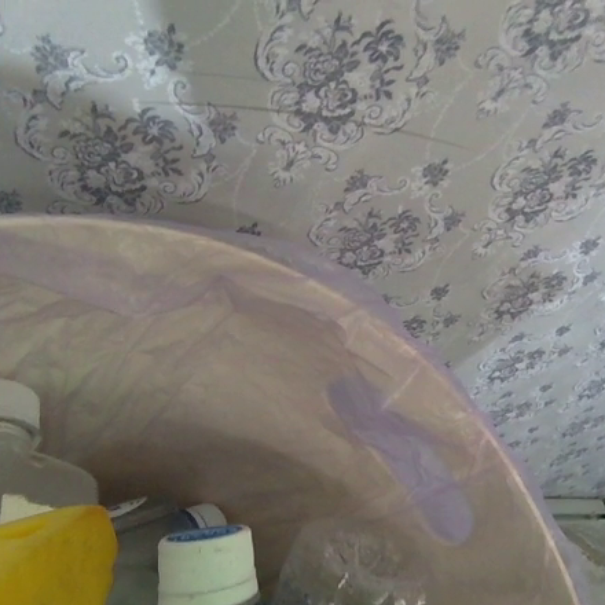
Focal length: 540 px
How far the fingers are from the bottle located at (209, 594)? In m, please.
0.098 metres.

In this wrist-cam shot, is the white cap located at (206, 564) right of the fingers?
Nope.

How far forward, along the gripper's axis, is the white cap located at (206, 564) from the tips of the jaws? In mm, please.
49 millimetres.

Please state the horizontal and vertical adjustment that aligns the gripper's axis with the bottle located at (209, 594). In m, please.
Left: 0.052 metres and down: 0.071 metres.

